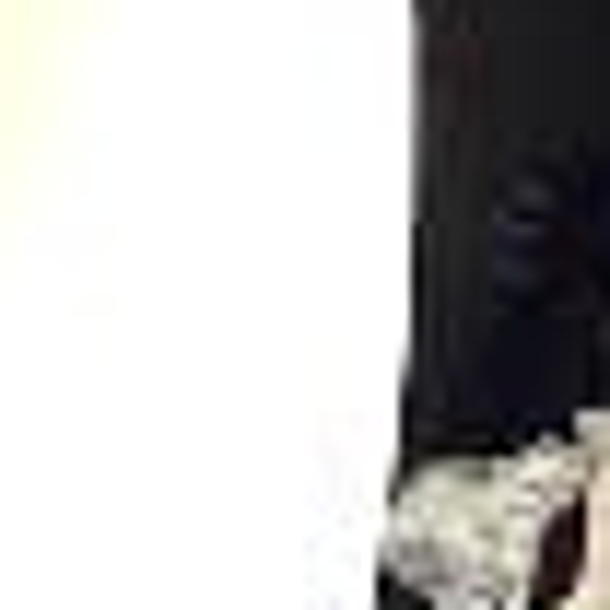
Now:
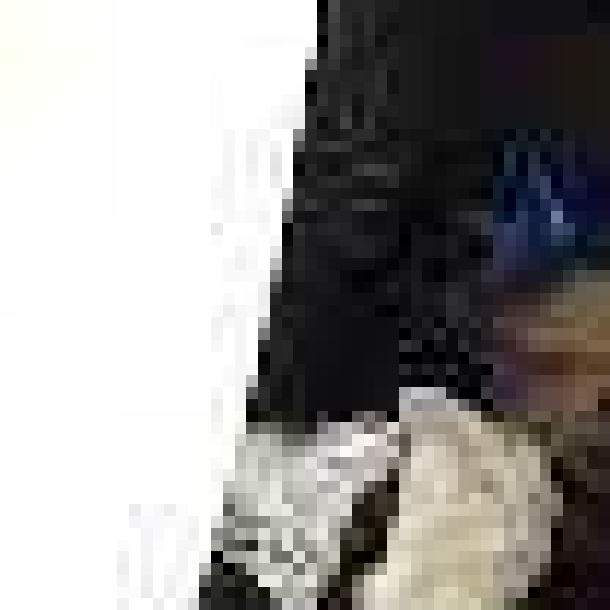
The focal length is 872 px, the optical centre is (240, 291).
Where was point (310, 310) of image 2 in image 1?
[477, 343]
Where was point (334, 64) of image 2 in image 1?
[453, 91]
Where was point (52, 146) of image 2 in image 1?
[191, 241]
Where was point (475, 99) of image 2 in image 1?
out of view
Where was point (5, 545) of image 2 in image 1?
[187, 588]
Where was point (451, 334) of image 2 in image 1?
out of view
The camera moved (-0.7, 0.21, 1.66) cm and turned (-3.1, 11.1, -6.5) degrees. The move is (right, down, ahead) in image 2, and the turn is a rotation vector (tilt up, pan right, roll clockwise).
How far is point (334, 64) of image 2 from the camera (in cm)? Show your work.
Same point in image 1: (453, 91)
Lens distortion: too large to triangulate
Estimated depth ≈ 116.5 cm
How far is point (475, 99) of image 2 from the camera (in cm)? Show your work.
Same point in image 1: out of view, so can't triangulate
Estimated depth ≈ 139.8 cm
